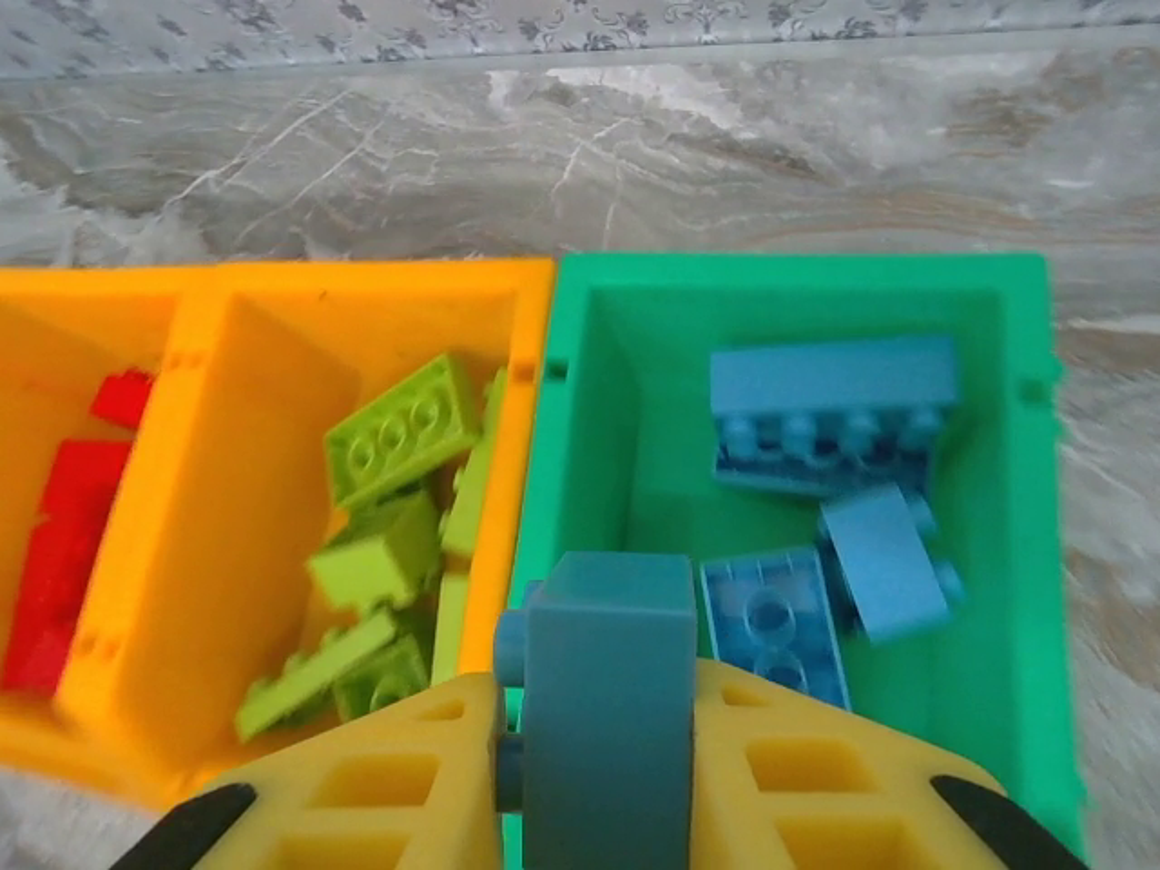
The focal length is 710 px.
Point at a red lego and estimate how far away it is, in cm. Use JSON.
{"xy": [122, 397], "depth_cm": 28.7}
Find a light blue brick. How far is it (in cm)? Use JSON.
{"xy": [896, 588], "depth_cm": 16.2}
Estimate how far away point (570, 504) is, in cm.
18.1
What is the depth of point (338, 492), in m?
0.26
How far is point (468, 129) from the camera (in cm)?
32.3
